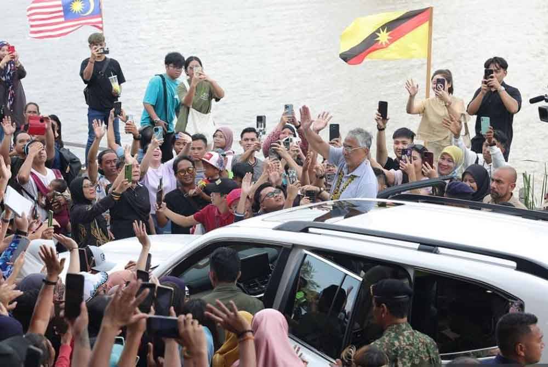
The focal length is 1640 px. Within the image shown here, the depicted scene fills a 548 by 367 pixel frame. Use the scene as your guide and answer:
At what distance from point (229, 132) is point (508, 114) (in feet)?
10.4

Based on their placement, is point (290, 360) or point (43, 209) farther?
point (43, 209)

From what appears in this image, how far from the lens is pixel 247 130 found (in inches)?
718

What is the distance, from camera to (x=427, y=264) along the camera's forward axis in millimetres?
7773

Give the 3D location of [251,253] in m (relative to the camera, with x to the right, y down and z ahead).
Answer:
(-0.13, 0.43, 9.90)

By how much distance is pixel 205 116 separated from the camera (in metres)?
20.6

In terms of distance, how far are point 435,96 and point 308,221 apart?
10381mm

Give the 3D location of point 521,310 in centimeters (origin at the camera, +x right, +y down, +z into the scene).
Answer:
(109, 56, 723)

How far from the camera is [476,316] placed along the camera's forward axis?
25.1 ft

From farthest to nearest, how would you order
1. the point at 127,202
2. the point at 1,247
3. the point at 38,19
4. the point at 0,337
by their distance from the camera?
the point at 38,19, the point at 127,202, the point at 1,247, the point at 0,337

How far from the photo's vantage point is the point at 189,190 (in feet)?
51.5

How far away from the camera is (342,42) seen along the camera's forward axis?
21817mm

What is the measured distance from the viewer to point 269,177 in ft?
47.3

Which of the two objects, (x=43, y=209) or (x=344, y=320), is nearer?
(x=344, y=320)

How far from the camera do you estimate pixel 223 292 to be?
8926 millimetres

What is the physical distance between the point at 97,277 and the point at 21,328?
7.79ft

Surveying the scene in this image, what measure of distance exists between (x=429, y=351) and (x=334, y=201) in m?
3.53

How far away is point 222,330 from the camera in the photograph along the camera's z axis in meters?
8.92

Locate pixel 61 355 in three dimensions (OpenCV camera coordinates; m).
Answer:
(-0.99, 0.80, 7.65)

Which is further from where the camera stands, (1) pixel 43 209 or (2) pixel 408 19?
(2) pixel 408 19

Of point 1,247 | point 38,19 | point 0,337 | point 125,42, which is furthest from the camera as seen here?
point 125,42

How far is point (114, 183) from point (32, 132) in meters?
3.09

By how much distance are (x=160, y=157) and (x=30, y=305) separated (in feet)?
27.2
